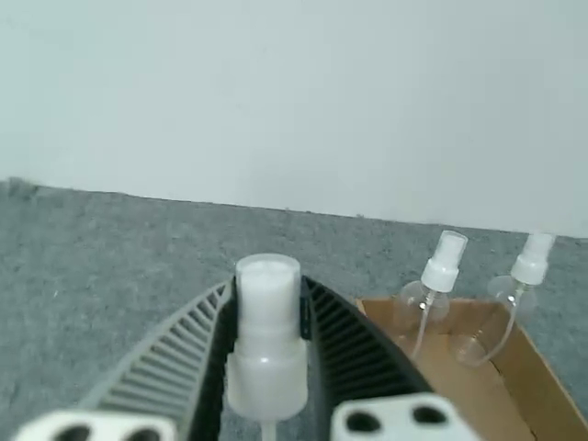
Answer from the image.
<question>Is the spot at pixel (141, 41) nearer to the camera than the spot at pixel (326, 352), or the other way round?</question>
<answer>spot at pixel (326, 352)</answer>
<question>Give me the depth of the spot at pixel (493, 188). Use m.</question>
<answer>0.533</answer>
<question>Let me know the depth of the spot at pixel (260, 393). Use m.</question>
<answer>0.130</answer>
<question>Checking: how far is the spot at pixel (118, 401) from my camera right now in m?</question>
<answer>0.078</answer>
